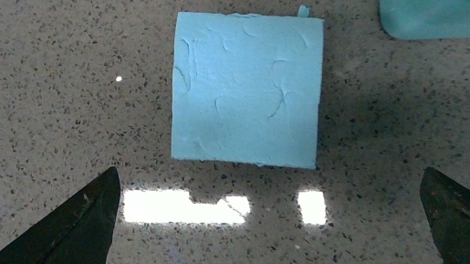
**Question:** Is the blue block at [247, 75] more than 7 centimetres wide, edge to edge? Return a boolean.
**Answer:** False

